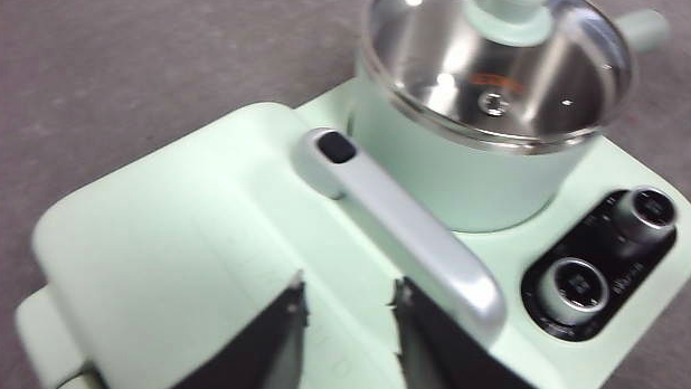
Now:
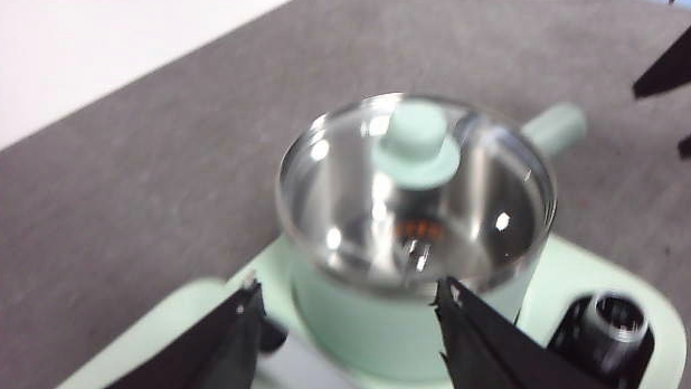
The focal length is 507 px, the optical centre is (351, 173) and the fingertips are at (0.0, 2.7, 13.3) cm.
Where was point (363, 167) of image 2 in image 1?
[445, 25]
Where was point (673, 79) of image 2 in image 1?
out of view
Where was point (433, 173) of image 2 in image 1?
[522, 34]
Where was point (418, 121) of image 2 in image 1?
out of view
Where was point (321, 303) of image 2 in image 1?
[384, 139]
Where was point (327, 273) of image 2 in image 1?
[402, 105]
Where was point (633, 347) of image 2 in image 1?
[656, 239]
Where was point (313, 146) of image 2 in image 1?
out of view
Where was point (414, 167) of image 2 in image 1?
[505, 24]
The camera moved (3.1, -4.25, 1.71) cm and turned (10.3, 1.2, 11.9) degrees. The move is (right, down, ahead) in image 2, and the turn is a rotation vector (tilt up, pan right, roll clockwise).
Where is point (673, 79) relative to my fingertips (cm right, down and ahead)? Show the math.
Same point in image 1: out of view, so can't triangulate
Depth by eye ≈ 26.6 cm
Right of the camera = (x - centre x) * depth / focal length = (673 - 351) * 26.6 / 507 = 16.9 cm
Down from the camera = (y - centre y) * depth / focal length = (79 - 173) * 26.6 / 507 = -4.9 cm
From the fingertips = (right, down, depth) - fingertips = (16.9, -4.9, 26.6) - (0.0, 2.7, 13.3) = (16.9, -7.6, 13.3) cm
Between the fingers? no
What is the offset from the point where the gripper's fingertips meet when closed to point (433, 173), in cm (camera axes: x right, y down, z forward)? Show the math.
Same point in image 1: (522, 34)
Lens distortion: small
With the camera's turn undone = (522, 34) rotated by (-10.3, -1.2, -11.9) degrees = (483, 99)
Parallax in y = 99 - 173 = -74 px
Pixels from centre = 99 - 173 = -74 px
Depth = (focal length * move down - pixels from centre * move ahead) / parallax = (507 * (-4.25) - (-74) * 1.71) / (-74) = (-2154.75 - (-126.54)) / (-74) = -2028.21 / (-74) = 27.4 cm
Right of the camera = (x - centre x) * depth / focal length = (433 - 351) * 27.4 / 507 = 4.4 cm
Down from the camera = (y - centre y) * depth / focal length = (173 - 173) * 27.4 / 507 = 0.0 cm
From the fingertips = (right, down, depth) - fingertips = (4.4, 0.0, 27.4) - (0.0, 2.7, 13.3) = (4.4, -2.7, 14.1) cm
Between the fingers? no
